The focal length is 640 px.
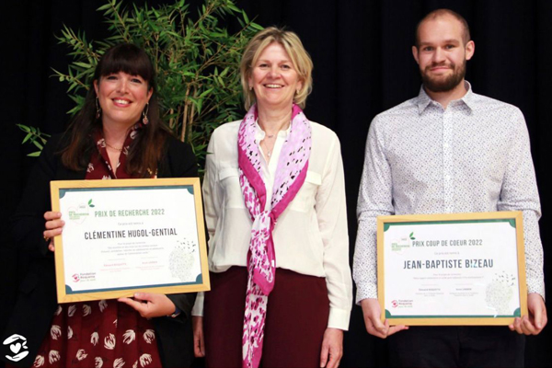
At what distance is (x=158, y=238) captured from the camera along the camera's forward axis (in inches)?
83.3

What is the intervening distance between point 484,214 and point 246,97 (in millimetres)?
1015

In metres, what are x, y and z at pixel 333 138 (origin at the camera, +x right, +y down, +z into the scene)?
(0.22, -0.17, 2.42)

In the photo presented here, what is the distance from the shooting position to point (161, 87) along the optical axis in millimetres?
2561

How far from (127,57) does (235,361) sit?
1129 millimetres

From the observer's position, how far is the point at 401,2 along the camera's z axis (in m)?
3.40

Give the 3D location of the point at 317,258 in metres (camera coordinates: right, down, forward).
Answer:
(0.15, 0.27, 2.28)

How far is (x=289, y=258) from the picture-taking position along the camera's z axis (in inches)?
88.0

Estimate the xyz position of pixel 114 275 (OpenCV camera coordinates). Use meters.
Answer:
(-0.51, 0.29, 2.05)

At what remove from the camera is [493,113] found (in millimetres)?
2385

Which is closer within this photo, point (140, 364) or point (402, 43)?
point (140, 364)

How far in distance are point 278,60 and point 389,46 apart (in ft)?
3.86

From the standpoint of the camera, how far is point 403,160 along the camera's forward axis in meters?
2.39

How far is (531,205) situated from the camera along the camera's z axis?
229cm

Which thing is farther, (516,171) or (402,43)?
(402,43)

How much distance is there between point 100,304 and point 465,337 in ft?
4.09

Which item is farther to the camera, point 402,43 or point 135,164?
point 402,43

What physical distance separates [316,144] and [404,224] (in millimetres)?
442

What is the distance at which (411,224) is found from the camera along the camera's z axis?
2.21m

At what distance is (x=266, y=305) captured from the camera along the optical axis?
2.21 metres

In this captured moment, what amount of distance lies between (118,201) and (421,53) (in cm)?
125
